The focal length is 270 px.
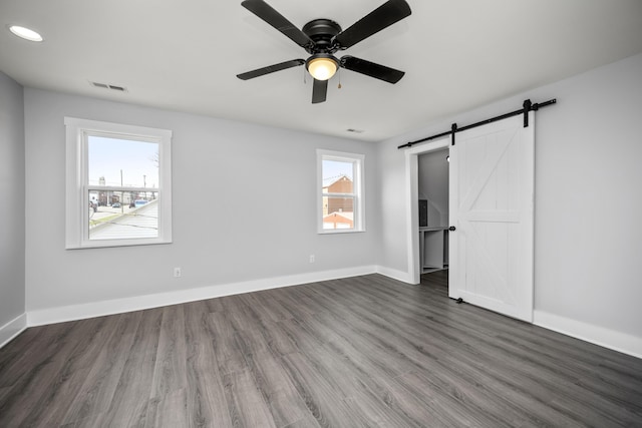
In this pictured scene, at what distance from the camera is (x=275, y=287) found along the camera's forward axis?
173 inches

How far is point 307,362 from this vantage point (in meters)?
2.25

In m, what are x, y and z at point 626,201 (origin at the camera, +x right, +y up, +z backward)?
(2.72, 0.11, -2.39)

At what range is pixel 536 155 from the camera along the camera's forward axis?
2.99 m

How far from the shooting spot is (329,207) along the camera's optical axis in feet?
16.5

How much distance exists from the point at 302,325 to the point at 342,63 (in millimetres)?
2579

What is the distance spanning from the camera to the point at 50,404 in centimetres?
176

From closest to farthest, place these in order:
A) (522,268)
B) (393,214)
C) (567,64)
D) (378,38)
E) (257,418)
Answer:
(257,418) → (378,38) → (567,64) → (522,268) → (393,214)

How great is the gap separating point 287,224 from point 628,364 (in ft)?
13.1

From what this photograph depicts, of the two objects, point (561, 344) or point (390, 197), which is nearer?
point (561, 344)

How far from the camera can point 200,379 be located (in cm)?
202

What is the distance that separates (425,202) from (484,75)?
3.47 metres

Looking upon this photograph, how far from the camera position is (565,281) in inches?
109

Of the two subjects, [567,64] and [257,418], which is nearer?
[257,418]

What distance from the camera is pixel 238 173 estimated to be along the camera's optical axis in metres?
4.11

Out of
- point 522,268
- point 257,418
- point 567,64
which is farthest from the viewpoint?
point 522,268

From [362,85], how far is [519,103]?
6.18 ft

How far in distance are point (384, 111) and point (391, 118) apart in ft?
1.12

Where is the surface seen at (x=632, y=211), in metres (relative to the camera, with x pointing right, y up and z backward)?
(2.74, 0.02, -2.36)

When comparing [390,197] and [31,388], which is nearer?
[31,388]

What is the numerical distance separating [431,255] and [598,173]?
3620mm

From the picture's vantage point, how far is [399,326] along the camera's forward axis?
2939 millimetres

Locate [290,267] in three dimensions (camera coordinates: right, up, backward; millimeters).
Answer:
(-520, -903, -4551)
